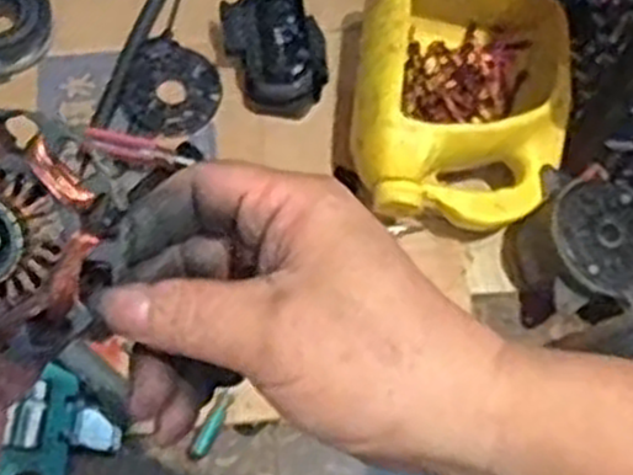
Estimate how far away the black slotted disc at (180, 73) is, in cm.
90.9
